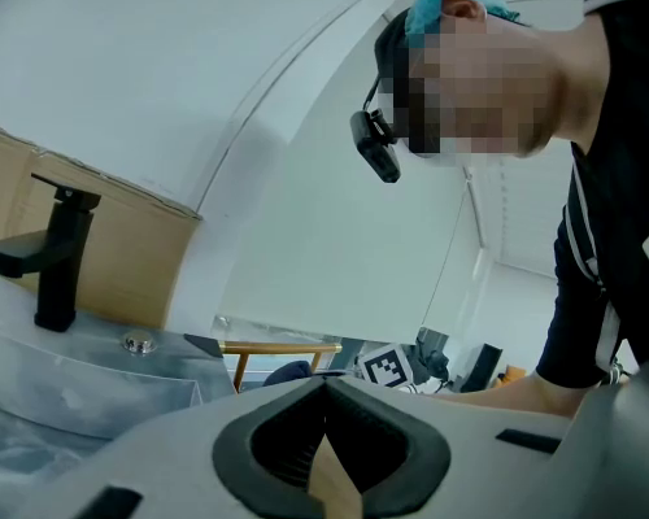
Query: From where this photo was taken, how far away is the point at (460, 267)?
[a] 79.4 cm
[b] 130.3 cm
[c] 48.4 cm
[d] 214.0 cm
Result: [d] 214.0 cm
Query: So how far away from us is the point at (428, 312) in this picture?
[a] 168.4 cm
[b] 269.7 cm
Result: [a] 168.4 cm
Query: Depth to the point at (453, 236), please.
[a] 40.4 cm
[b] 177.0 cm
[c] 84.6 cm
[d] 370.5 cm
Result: [b] 177.0 cm
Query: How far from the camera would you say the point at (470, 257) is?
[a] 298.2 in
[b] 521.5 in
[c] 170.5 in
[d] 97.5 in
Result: [d] 97.5 in
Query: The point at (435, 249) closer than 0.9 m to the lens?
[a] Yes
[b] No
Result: [b] No
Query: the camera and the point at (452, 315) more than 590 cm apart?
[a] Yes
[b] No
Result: [b] No
